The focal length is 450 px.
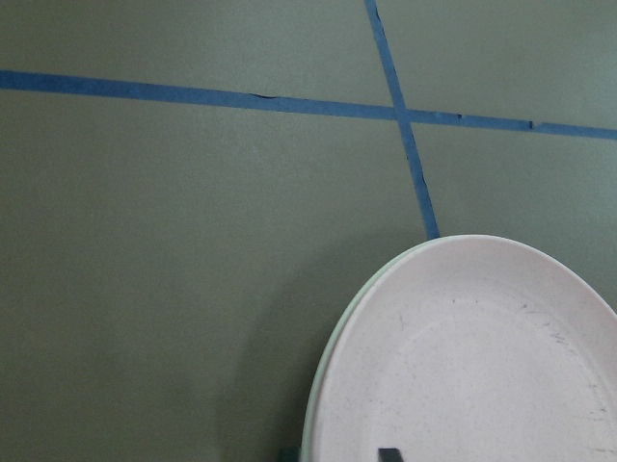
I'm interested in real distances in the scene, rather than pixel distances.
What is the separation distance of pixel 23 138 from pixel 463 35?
1.023 ft

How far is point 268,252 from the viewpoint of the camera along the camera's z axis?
227 mm

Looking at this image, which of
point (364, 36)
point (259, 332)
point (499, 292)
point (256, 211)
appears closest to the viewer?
point (259, 332)

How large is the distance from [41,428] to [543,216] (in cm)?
32.0

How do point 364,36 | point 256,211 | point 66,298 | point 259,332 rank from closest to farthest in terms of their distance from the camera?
point 66,298, point 259,332, point 256,211, point 364,36

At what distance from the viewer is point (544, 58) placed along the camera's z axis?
1.267 ft

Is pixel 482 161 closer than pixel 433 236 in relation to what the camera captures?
No

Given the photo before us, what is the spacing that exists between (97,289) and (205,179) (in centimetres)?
7.3

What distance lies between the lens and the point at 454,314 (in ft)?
0.803

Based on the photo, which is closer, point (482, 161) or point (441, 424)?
point (441, 424)

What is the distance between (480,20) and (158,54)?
0.876 feet

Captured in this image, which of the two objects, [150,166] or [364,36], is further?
[364,36]

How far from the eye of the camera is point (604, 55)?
16.99 inches

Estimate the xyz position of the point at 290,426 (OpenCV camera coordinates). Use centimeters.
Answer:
(-0.8, 8.7, 20.3)

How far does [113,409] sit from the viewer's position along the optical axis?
0.584 feet

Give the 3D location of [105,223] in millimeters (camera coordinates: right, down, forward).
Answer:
(-91, -4, 200)

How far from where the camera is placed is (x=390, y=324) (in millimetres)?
221

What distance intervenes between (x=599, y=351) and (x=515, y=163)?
0.453ft

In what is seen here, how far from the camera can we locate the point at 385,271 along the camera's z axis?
0.681 ft

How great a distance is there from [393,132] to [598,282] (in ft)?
0.611

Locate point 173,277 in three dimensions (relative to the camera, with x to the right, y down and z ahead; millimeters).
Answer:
(-62, 20, 204)

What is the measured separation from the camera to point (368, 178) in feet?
0.880

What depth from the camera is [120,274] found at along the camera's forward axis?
0.195 m
